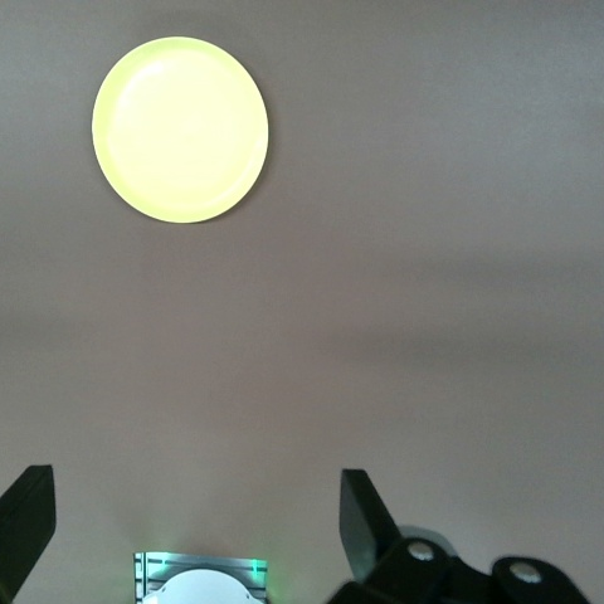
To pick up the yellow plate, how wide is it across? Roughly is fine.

approx. 184 millimeters

